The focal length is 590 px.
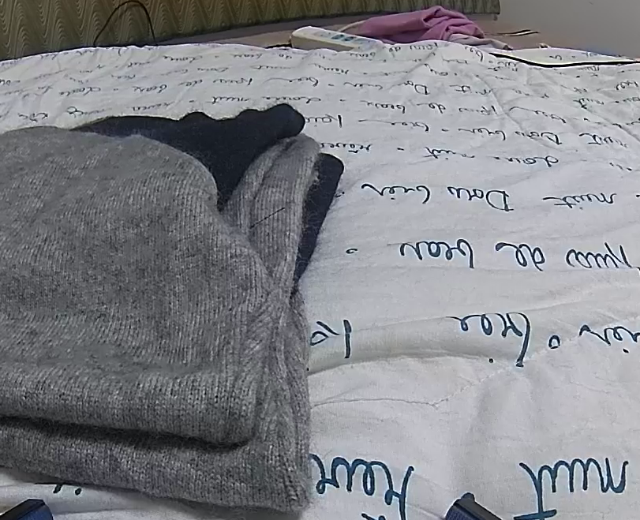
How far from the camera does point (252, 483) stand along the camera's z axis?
0.406 feet

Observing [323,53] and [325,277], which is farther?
[323,53]

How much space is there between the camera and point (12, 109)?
0.513 m

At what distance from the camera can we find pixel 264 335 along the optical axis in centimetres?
15.2

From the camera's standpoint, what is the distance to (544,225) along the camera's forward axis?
0.893 feet

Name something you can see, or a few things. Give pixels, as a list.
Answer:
- black cable (608,62)

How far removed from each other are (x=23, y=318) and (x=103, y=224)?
42mm

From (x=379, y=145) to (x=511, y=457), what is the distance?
9.97 inches

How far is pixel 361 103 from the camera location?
471 mm

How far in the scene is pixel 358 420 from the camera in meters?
0.159

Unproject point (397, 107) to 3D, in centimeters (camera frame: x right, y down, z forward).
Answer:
(6.3, -12.4, 46.5)

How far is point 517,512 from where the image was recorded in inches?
5.27

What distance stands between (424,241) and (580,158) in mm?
188

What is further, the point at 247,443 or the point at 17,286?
the point at 17,286

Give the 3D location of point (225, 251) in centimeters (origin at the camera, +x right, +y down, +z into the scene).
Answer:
(-2.8, -0.3, 17.6)

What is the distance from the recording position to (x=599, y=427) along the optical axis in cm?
15.5

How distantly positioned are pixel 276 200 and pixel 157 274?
0.054 meters

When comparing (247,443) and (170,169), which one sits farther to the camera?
(170,169)
